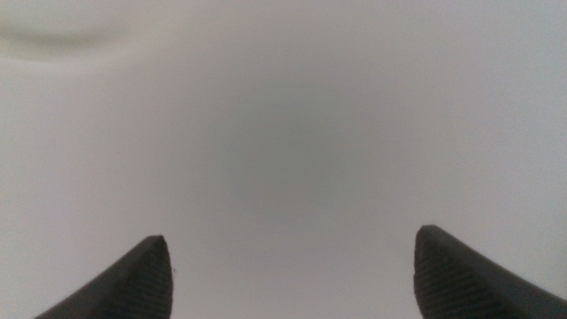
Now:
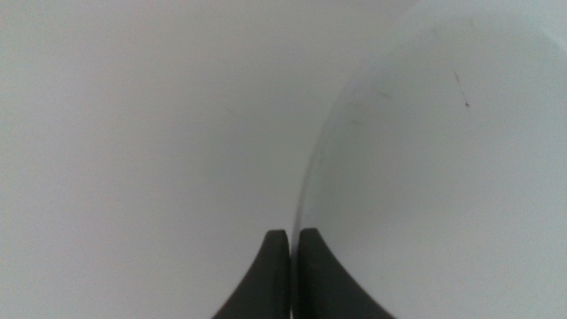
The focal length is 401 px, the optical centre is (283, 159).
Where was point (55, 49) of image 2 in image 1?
out of view
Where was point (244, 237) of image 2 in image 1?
[124, 168]
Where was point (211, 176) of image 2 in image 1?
[76, 123]
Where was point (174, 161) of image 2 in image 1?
[37, 119]
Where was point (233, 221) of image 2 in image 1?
[109, 157]
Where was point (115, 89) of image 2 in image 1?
out of view
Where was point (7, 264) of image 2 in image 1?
out of view
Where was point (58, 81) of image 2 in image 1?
out of view
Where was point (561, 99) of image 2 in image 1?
out of view
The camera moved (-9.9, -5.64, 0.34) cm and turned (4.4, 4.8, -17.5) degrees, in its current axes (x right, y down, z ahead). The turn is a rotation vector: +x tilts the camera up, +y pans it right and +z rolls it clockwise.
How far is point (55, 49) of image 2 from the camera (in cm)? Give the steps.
In image 1: out of view, so can't triangulate
Estimated depth ≈ 23.9 cm
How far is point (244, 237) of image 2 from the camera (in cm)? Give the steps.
In image 1: (124, 168)
Lens distortion: small
With the camera's turn undone = (124, 168) rotated by (-4.4, -4.8, 17.5) degrees = (84, 144)
Disparity in x = 84 − 244 = -160 px
Pixels from centre = 84 − 283 = -199 px
Depth = (focal length × move right − pixels from centre × move ahead) / disparity = (401 × (-9.9) − (-199) × 0.34) / (-160) = (-3969.9 − (-67.66)) / (-160) = -3902.24 / (-160) = 24.4 cm
